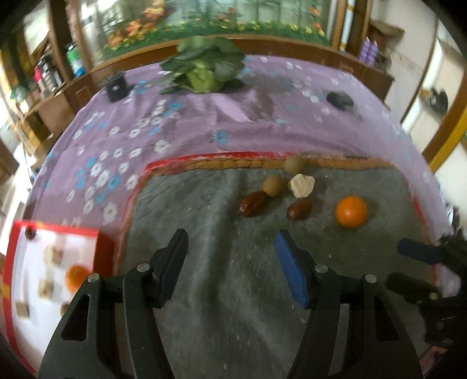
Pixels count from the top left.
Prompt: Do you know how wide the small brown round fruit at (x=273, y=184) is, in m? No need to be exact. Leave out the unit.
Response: 0.02

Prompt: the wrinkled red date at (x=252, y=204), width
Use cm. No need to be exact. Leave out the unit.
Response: 2

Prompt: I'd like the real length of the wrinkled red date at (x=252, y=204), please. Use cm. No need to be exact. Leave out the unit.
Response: 3

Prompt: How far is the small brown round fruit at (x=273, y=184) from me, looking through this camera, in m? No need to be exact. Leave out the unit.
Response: 0.17

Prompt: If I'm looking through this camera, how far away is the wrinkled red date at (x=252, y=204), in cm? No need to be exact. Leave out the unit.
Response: 16

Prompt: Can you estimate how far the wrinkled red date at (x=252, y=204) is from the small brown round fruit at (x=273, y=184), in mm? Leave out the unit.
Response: 28

